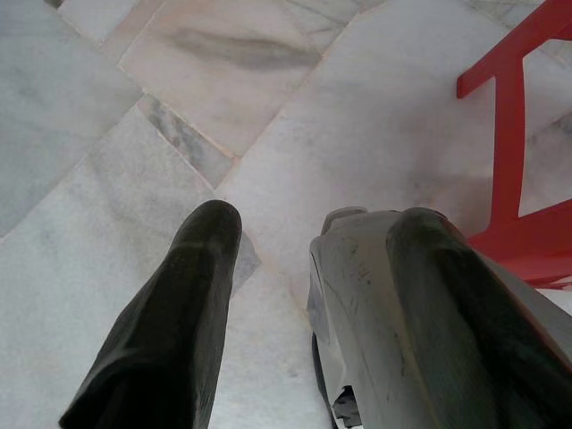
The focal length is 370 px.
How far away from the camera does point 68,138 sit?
576 millimetres

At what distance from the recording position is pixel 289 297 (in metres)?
0.52

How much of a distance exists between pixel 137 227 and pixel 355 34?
46.8 cm

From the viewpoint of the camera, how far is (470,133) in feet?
1.81

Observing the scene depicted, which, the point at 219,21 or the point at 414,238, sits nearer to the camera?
the point at 414,238

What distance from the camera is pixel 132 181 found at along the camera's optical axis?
1.833 feet

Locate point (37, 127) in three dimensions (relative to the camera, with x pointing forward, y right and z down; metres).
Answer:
(0.582, -0.415, -0.146)

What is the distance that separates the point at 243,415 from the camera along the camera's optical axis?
0.49m

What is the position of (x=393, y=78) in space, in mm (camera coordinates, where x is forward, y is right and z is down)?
(575, 164, -222)

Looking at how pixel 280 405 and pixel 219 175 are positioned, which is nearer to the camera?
pixel 280 405

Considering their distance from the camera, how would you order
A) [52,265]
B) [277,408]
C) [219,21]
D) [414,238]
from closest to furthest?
[414,238], [277,408], [52,265], [219,21]

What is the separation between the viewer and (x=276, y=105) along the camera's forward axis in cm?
57.2

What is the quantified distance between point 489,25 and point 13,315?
87.3 cm

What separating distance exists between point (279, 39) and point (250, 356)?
1.636ft

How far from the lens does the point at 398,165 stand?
0.55 meters

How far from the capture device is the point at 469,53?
1.900 feet

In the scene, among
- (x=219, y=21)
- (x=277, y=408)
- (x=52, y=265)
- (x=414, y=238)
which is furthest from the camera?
(x=219, y=21)

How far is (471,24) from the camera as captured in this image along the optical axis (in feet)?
1.93

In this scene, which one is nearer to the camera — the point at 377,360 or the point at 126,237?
the point at 377,360

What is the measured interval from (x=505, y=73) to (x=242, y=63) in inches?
15.03

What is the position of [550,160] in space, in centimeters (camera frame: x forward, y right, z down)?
(54.5, 39.6, -8.5)

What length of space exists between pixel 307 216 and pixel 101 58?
0.44 m

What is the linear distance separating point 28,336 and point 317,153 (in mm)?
507
